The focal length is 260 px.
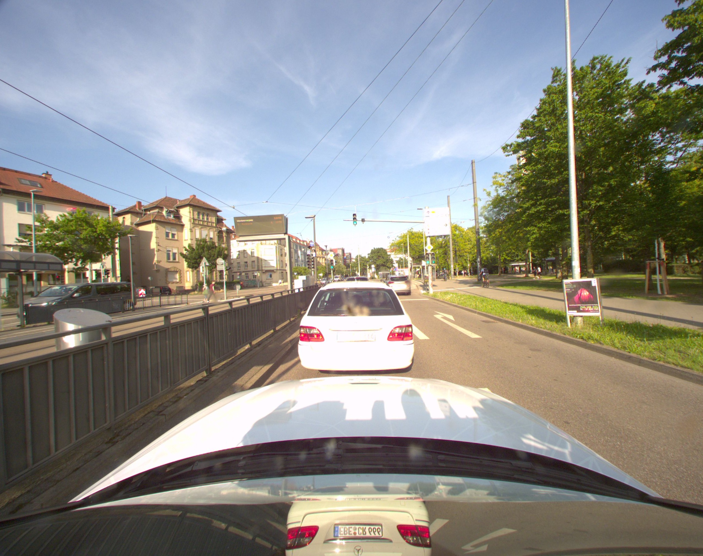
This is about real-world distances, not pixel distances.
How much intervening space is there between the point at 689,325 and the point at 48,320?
71.7 feet

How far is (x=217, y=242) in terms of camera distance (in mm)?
52231

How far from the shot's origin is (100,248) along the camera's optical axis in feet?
97.4

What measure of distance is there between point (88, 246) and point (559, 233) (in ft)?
142

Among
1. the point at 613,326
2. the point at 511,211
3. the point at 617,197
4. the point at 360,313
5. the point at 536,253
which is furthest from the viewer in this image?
the point at 511,211

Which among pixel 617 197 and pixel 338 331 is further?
pixel 617 197

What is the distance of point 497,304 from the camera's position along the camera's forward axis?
1113 centimetres

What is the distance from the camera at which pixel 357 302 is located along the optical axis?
364 cm

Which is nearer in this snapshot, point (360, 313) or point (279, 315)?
point (360, 313)

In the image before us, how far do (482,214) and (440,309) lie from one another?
13.9 m

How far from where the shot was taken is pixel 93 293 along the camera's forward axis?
51.8ft

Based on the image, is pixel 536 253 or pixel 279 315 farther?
pixel 536 253

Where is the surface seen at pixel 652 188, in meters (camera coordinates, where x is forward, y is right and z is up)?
(10.91, 12.28, 3.60)

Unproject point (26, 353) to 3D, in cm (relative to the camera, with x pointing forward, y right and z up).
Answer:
(682, -856, -197)

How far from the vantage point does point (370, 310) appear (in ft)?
12.1

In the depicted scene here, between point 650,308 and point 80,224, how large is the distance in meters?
42.5

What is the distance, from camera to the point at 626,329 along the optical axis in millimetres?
5762

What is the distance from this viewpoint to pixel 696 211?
8.44 m

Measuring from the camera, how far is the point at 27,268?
31.8ft

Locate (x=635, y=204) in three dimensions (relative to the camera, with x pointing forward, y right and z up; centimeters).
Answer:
(1255, 1330, 341)

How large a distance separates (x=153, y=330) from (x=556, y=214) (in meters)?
18.1

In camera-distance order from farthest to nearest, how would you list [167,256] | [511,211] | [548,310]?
[167,256] > [511,211] > [548,310]

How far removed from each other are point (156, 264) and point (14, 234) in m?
15.2
